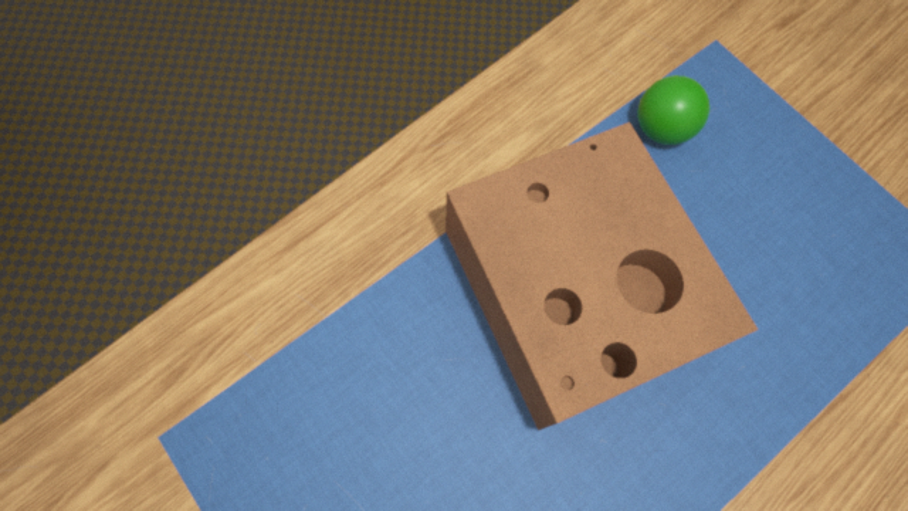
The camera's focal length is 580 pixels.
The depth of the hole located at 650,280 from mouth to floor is 3 centimetres.
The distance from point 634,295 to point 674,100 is 16 centimetres.
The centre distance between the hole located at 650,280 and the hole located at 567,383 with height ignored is 9 centimetres.
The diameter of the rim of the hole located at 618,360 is 2 centimetres.
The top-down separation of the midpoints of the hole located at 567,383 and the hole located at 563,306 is 5 centimetres.
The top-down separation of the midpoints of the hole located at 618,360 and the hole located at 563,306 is 5 centimetres.
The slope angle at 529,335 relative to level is 0 deg.
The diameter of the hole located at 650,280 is 5 centimetres.
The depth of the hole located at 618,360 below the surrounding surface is 4 centimetres.
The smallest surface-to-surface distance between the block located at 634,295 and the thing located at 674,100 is 4 centimetres.
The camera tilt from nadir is 20 deg.
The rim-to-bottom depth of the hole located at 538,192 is 1 centimetre.
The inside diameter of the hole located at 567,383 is 1 centimetre.
